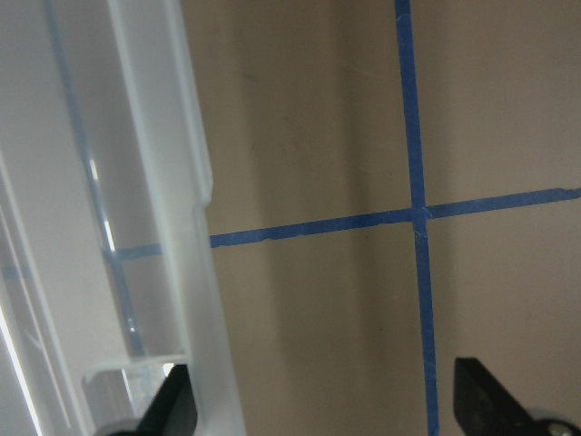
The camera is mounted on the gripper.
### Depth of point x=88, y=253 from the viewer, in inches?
I'd say 12.9 in.

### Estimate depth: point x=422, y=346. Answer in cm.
Its depth is about 34.4 cm.

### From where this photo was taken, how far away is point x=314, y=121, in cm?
29.7 cm from the camera.

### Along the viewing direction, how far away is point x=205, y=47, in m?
Somewhere near 0.286 m.

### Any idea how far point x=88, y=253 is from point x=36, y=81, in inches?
~5.1 in

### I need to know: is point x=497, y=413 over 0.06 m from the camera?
Yes.

